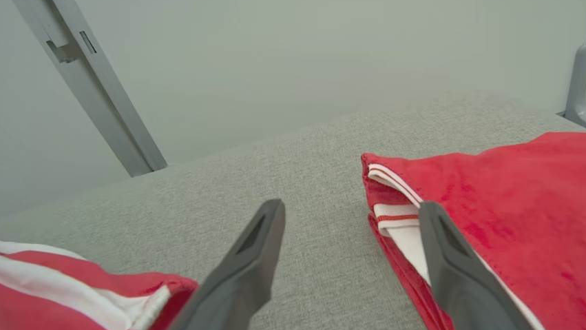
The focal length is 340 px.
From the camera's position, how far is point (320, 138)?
35.9 cm

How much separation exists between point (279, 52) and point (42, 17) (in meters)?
0.368

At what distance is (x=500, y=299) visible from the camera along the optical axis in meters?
0.066

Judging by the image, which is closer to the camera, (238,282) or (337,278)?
(238,282)

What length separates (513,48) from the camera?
2.262 feet

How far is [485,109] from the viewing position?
32.9 centimetres

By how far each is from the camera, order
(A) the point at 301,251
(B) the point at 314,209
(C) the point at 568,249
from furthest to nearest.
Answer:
1. (B) the point at 314,209
2. (A) the point at 301,251
3. (C) the point at 568,249

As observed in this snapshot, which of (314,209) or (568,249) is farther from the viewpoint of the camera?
(314,209)

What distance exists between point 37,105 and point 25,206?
0.218 meters

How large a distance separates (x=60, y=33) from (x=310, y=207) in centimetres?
55.7

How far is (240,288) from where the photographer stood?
0.250ft

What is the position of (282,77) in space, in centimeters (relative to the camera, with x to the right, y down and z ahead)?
(-1.8, -16.5, 66.1)

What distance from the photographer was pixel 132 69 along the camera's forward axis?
0.623 m

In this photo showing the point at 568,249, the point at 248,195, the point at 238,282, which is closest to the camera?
the point at 238,282

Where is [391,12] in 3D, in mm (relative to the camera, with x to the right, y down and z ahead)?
(183, -285, 627)

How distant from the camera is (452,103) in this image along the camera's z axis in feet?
1.177

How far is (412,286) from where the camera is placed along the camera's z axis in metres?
0.169

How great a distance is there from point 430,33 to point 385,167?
22.72 inches

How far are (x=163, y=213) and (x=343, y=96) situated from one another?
1.578 ft

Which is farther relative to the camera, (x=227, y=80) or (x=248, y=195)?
(x=227, y=80)

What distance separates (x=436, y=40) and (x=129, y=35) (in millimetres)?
556

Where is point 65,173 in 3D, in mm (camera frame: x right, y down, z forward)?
(-429, 17, 698)

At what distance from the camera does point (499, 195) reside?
0.561ft
